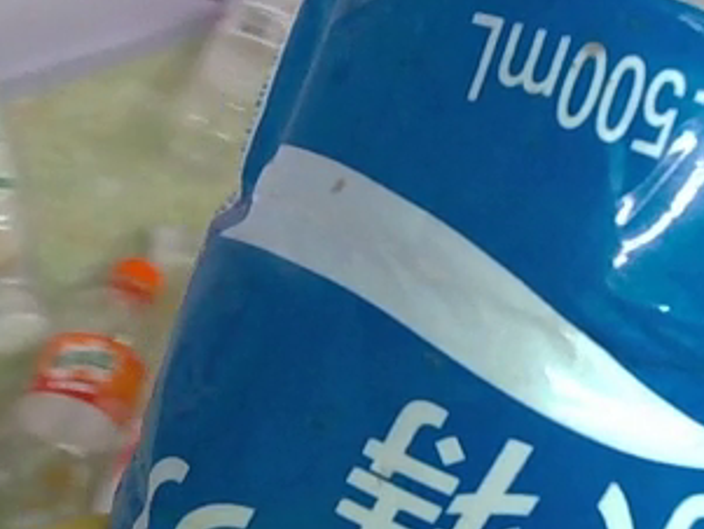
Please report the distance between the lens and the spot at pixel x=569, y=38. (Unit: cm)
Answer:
6.3
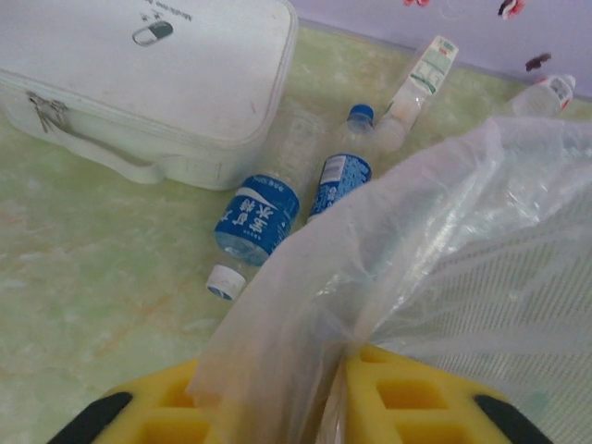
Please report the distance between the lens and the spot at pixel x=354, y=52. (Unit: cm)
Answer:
54.4
